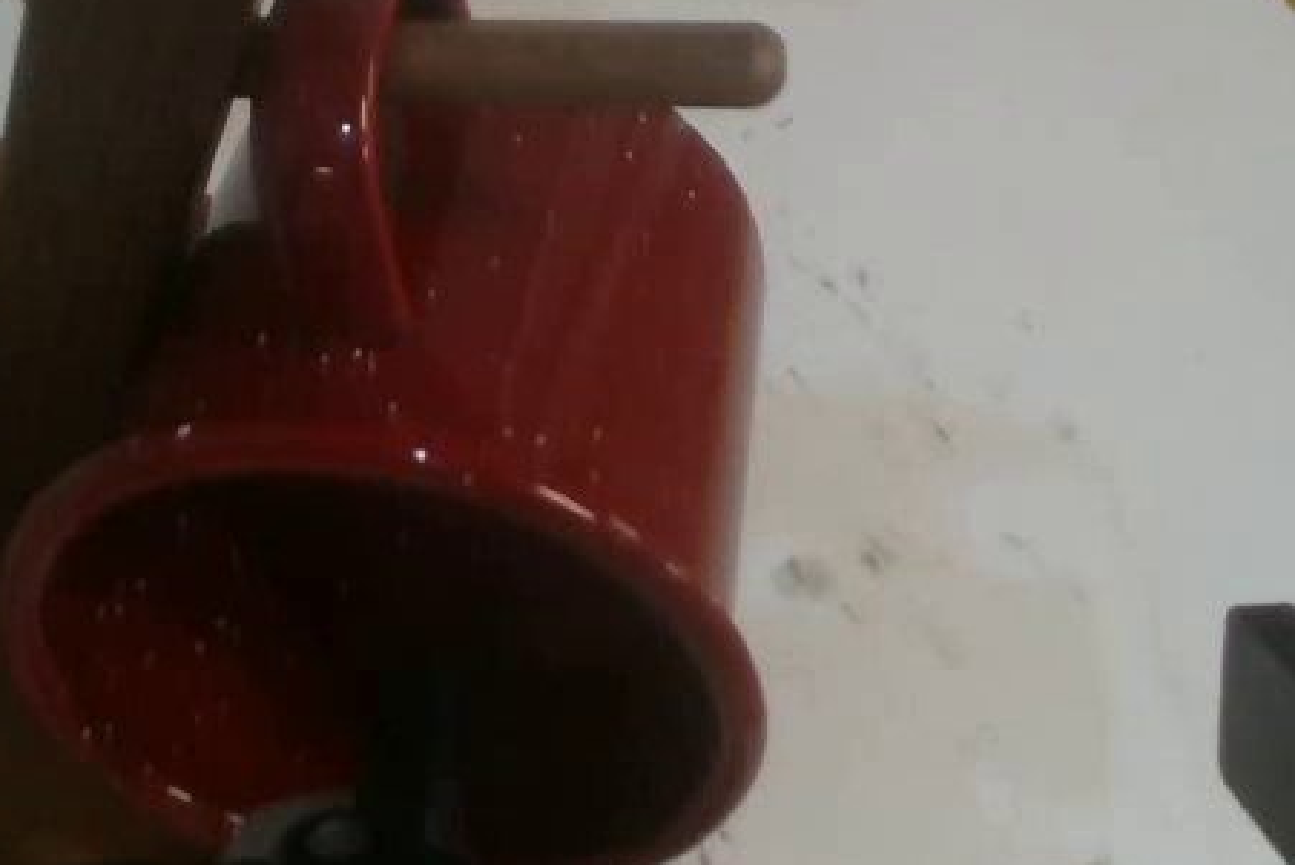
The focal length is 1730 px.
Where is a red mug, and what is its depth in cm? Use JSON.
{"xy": [443, 395], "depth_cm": 19.5}
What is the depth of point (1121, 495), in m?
0.408
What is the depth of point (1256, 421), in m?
0.439
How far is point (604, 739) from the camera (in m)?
0.246
